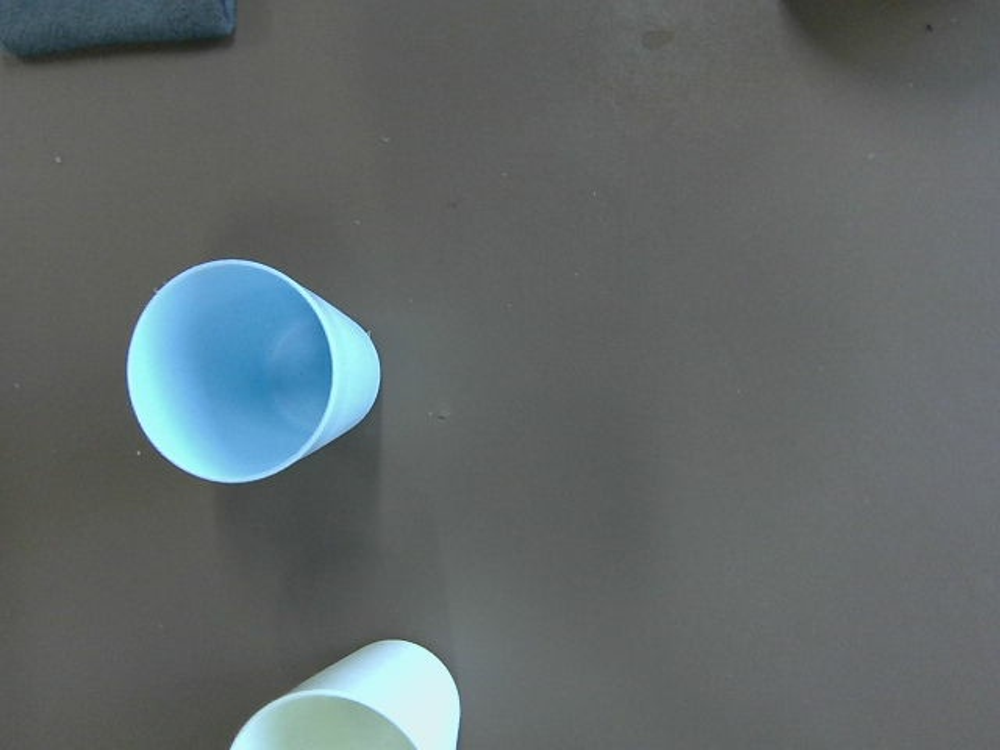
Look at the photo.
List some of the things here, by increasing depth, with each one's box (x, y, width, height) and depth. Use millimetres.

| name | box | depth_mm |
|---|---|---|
| white cup | [231, 641, 228, 109] | 254 |
| light blue cup | [127, 259, 253, 224] | 313 |

